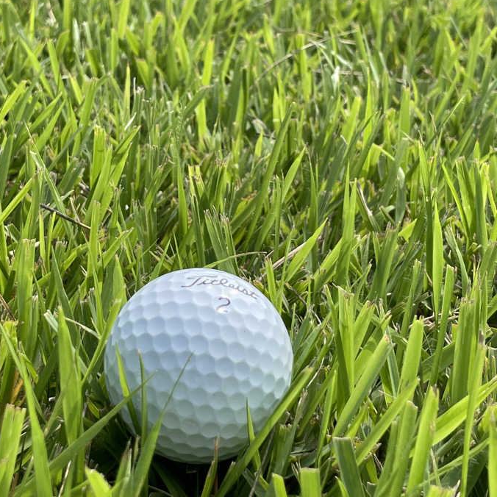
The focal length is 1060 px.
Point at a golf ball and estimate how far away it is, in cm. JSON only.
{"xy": [201, 360], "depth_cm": 23.6}
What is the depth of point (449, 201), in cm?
31.4
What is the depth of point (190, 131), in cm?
34.7
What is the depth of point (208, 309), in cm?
24.3
